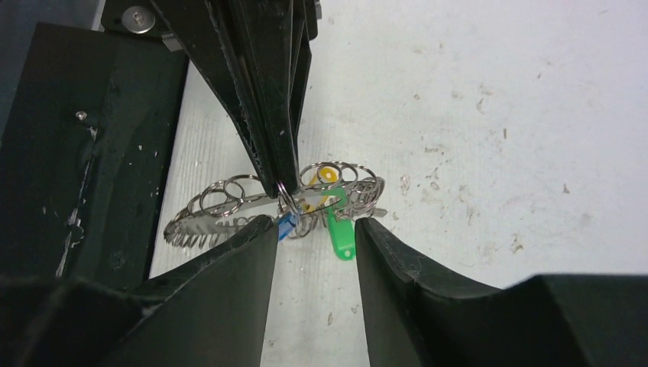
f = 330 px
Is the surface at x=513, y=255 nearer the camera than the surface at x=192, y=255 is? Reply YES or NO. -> NO
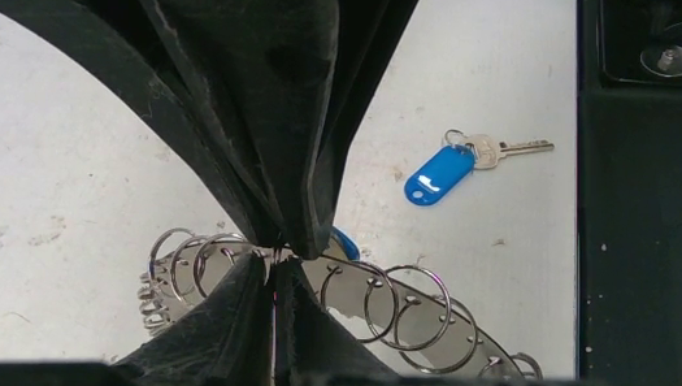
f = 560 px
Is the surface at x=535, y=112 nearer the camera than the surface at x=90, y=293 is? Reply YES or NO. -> NO
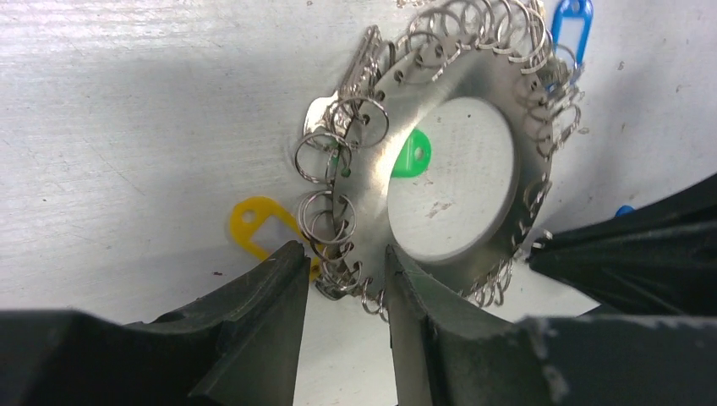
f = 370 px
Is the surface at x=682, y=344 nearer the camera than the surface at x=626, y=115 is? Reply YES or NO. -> YES
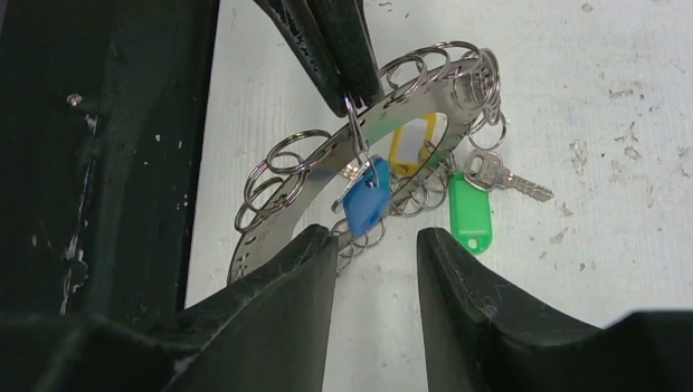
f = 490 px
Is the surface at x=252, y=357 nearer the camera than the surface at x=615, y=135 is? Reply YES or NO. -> YES
